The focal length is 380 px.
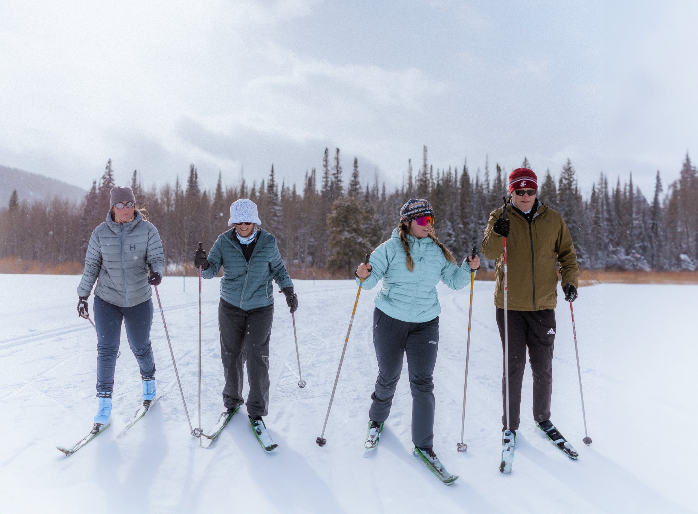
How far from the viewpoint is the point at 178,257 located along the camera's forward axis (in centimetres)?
4344

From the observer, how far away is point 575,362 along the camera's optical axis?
574 cm

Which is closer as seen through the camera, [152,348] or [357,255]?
[152,348]

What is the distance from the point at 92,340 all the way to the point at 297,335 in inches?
141

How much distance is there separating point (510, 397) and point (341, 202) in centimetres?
2938

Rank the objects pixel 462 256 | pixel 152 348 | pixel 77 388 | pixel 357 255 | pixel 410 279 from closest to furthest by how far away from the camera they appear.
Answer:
pixel 410 279
pixel 77 388
pixel 152 348
pixel 357 255
pixel 462 256

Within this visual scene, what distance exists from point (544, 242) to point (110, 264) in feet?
12.8

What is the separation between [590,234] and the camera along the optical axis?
46031mm

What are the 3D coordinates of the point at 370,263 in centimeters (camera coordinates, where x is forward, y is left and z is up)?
(309, -18, -5)

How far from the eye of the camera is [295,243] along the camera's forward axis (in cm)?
4753

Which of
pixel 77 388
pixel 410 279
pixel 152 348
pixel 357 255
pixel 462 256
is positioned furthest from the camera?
pixel 462 256

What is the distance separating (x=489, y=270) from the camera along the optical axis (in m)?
42.4

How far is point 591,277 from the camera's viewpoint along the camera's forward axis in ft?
88.2

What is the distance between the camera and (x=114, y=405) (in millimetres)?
3873

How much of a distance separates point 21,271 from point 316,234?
29.8 metres

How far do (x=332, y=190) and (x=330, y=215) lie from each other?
30309mm

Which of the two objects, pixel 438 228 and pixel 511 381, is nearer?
pixel 511 381

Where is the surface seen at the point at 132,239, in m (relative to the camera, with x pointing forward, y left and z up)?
(3.56, 2.05, 0.16)

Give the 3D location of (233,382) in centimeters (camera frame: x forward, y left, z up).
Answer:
(358, 109, -120)

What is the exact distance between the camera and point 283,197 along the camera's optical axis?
5809cm

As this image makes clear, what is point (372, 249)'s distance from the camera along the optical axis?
34.7 metres

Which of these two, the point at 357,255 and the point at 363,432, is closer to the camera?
the point at 363,432

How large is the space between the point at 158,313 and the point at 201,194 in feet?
185
